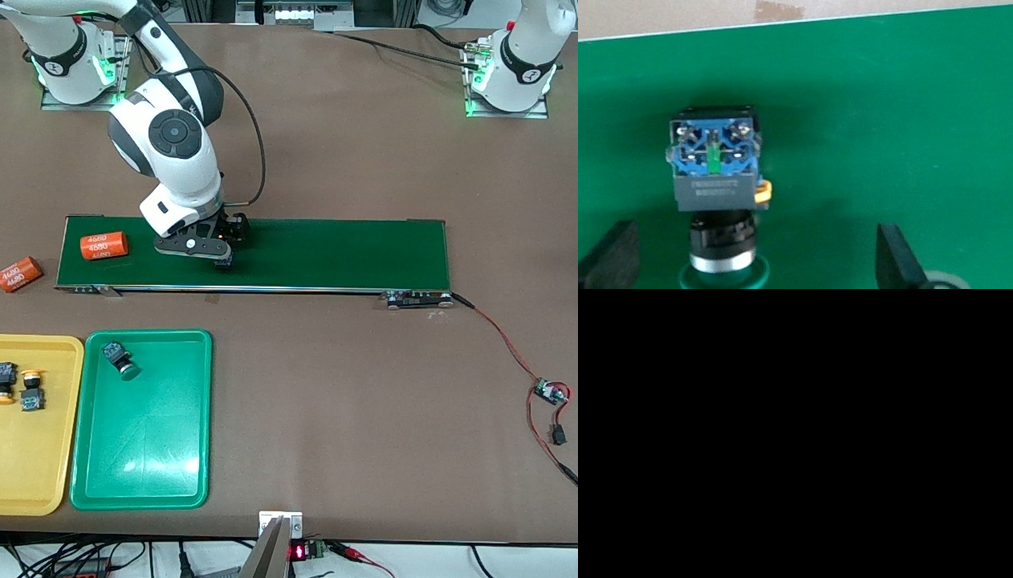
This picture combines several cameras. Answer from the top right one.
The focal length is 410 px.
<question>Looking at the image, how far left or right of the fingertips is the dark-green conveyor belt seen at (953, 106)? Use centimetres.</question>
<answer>Right by 8.7 cm</answer>
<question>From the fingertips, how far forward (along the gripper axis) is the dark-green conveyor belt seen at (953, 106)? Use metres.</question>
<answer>0.027 m</answer>
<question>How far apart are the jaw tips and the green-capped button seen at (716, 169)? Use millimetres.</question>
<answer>33 mm</answer>
